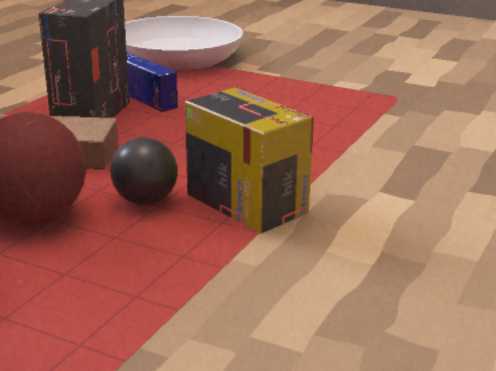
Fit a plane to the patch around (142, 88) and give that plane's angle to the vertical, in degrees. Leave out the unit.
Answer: 0
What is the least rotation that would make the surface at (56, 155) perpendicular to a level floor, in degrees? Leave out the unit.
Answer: 29
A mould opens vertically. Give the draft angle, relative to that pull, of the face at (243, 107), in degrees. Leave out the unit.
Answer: 90
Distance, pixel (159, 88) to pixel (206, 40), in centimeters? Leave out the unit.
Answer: 20.3
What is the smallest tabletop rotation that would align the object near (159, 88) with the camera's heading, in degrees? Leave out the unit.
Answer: 41
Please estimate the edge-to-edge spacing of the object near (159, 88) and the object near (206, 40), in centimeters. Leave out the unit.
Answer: 3.2
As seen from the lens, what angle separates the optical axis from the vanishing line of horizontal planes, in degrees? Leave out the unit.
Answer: 25
